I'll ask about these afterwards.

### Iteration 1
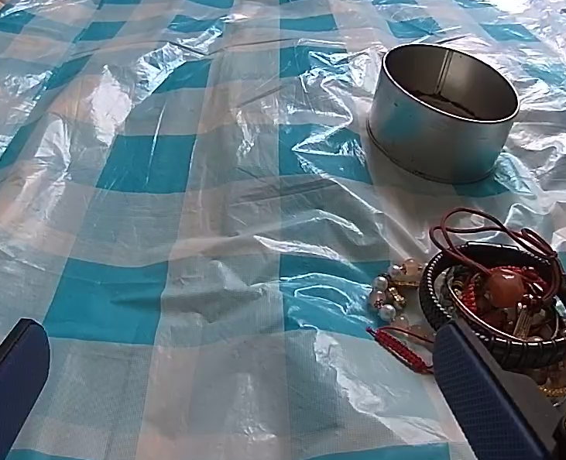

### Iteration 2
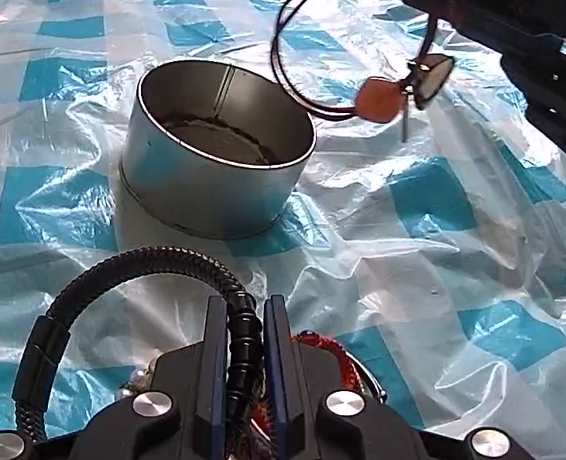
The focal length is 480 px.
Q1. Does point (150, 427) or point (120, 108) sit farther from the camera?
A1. Point (120, 108)

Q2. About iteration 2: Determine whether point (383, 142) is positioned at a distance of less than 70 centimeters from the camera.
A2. Yes

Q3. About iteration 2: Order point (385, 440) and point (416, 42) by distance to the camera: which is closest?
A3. Point (385, 440)

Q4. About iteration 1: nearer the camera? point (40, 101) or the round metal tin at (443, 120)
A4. The round metal tin at (443, 120)

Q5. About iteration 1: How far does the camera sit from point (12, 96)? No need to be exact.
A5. Approximately 31 centimeters

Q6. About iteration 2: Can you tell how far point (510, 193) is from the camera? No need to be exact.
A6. Approximately 32 centimeters

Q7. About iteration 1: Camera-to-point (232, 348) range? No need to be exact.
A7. Approximately 19 centimeters

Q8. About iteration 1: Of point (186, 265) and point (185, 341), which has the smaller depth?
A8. Point (185, 341)

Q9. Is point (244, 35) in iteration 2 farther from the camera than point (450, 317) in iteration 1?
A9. Yes

